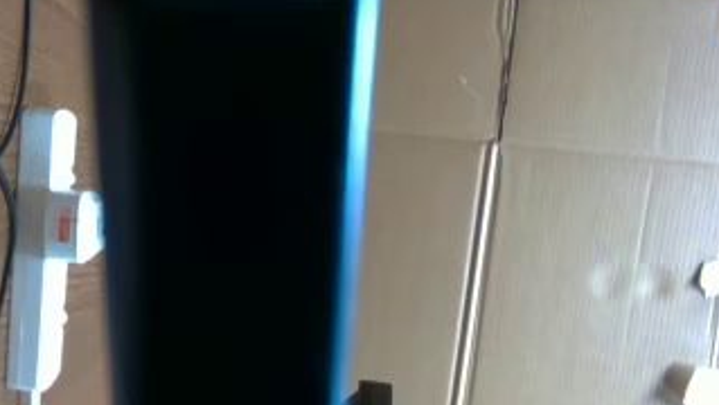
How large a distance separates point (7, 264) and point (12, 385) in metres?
0.09

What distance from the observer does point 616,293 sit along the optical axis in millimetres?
957

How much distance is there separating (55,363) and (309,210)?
0.54 meters

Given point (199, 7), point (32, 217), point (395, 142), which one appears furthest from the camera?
point (395, 142)

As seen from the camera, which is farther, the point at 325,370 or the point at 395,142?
the point at 395,142

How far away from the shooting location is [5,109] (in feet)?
1.47

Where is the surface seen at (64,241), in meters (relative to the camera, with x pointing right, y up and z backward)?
(-0.201, -0.027, -0.475)

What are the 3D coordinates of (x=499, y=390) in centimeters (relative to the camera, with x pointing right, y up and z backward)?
(17.1, -23.8, -95.5)

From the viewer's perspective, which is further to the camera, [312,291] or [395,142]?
[395,142]

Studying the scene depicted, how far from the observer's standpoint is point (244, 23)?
4.7cm

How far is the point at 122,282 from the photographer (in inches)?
2.00

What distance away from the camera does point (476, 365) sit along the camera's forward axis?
3.118ft

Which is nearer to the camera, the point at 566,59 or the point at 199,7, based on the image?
the point at 199,7

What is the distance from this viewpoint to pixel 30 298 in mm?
485

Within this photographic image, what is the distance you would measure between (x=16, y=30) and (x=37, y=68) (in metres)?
0.05

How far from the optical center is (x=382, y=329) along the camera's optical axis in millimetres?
939

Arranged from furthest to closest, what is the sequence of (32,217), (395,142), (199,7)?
(395,142) → (32,217) → (199,7)

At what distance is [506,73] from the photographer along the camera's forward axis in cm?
92.8

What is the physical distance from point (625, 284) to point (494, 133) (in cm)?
24.6

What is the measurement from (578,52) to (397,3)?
22.1 centimetres

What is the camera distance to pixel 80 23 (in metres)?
0.59

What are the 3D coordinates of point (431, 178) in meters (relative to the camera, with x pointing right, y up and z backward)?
(0.083, 0.028, -0.929)

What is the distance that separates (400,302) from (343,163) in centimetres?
89.7
